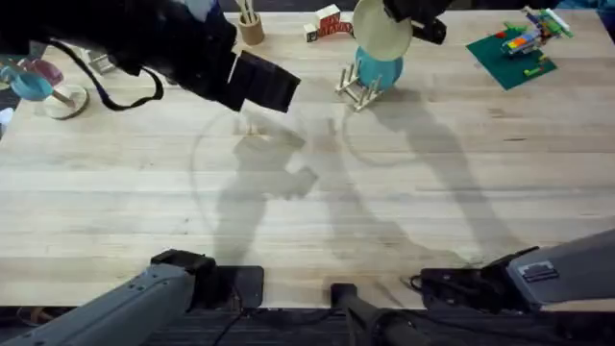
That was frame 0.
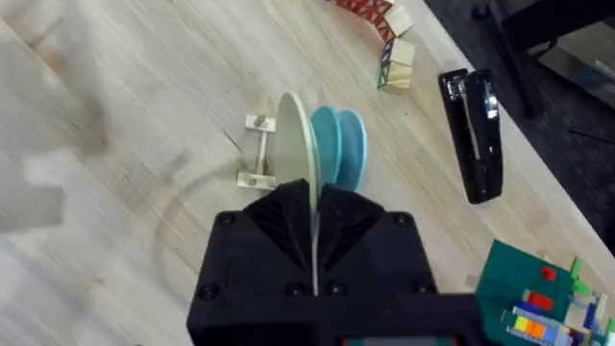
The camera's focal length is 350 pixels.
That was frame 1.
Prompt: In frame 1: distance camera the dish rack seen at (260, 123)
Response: Roughly 407 mm.

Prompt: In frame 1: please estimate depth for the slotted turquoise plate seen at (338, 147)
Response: I'd say 318 mm.

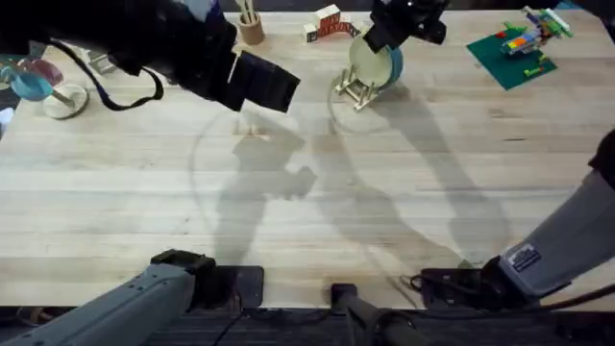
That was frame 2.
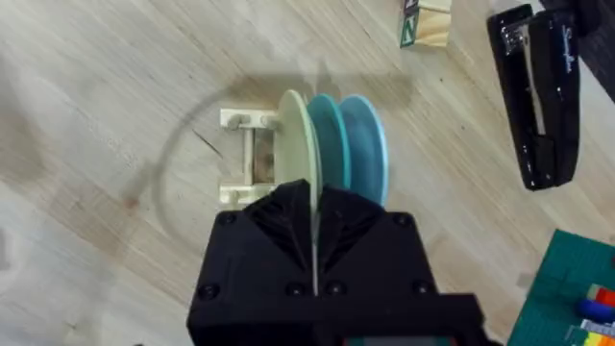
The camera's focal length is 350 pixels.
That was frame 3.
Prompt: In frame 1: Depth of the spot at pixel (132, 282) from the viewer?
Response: Its depth is about 392 mm.

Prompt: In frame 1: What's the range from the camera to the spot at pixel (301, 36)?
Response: Roughly 434 mm from the viewpoint.

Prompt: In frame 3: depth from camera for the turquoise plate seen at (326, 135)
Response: It's 238 mm away.

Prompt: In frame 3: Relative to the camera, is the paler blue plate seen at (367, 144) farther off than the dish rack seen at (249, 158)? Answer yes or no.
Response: No

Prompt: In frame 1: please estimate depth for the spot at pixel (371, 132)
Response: I'd say 455 mm.

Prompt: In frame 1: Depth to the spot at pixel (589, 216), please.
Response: I'd say 1651 mm.

